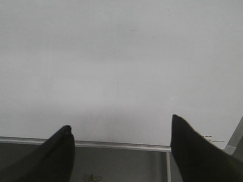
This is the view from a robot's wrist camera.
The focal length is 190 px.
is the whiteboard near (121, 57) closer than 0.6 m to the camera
yes

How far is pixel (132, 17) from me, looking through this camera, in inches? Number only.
10.0

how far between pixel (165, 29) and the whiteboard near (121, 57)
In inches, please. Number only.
2.9

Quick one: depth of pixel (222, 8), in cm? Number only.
24.6

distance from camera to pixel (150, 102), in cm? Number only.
33.5

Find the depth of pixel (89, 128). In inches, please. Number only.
14.8

